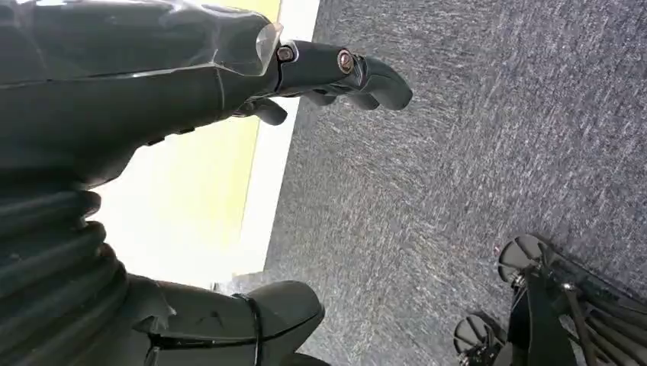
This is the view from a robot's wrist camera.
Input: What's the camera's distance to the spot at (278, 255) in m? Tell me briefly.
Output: Around 1.471 meters.
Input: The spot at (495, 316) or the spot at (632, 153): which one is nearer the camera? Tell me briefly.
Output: The spot at (632, 153) is closest.
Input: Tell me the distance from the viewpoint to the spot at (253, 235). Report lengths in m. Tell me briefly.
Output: Depth: 1.567 meters.
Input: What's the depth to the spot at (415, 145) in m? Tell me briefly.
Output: The depth is 0.856 meters.
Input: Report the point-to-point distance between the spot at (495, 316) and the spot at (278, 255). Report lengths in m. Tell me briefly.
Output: Estimated: 0.950 meters.
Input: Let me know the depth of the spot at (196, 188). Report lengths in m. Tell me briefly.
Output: Its depth is about 1.352 meters.
